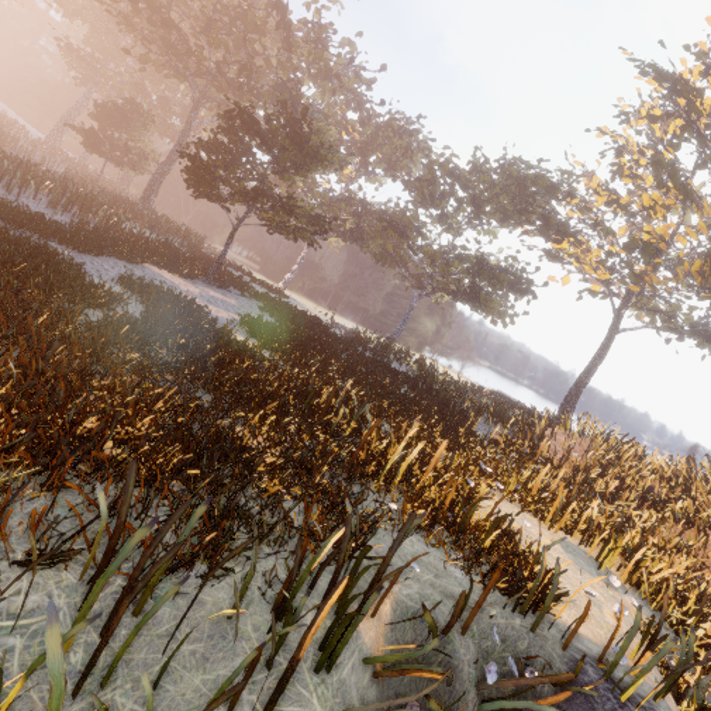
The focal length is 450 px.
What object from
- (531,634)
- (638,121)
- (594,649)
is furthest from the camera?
(638,121)

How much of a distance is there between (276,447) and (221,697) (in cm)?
499

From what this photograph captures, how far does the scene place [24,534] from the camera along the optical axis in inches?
160

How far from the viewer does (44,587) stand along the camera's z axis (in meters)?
3.69

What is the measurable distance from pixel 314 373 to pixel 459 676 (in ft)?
27.7

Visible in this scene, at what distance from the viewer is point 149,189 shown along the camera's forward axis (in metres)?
33.2

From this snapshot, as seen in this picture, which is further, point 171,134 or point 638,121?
point 171,134

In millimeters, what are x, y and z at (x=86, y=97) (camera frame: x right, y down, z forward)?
(-27483, -26661, 47054)

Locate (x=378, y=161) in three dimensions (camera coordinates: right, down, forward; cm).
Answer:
(217, -1806, 4047)

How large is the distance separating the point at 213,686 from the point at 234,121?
21045 mm

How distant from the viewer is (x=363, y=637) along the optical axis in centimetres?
473

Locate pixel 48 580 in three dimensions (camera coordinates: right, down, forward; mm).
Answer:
(-2301, 1686, 3760)

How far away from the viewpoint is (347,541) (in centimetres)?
423

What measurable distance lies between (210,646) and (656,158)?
102ft

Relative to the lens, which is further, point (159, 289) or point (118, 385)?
point (159, 289)

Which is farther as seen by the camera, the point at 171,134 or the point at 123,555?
the point at 171,134

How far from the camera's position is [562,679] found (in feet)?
15.4

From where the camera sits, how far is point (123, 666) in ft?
11.2

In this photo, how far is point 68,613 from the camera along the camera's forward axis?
359cm

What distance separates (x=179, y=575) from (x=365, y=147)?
40297 millimetres

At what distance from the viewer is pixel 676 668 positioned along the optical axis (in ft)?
20.0

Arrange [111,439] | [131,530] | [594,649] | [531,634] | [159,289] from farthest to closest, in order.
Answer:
1. [159,289]
2. [594,649]
3. [531,634]
4. [111,439]
5. [131,530]

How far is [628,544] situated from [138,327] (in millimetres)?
11790
